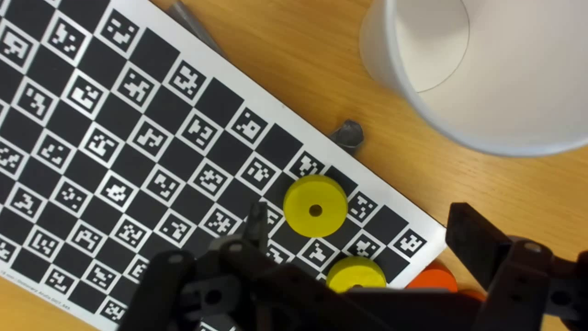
- If the white cup were nudged slightly to the right in the image, would the gap between it and the yellow disc @ (315,199) in the photo shrink?
Options: yes | no
- no
- Should I advise someone starting from the yellow disc @ (315,199) to search to the right in the image for the white cup?
Options: no | yes
- yes
- Pushed sideways the short way to the frame's border, which border does the orange disc @ (435,277) hit, left or right?
Options: left | right
- right
- Sweeping upward from the bottom border of the picture, would the white cup be reached before the yellow disc @ (315,199)?
Options: yes | no
- no
- To get the orange disc @ (435,277) out of the picture by the longest sideways route, do I slide it left or right?
Options: left | right
- left
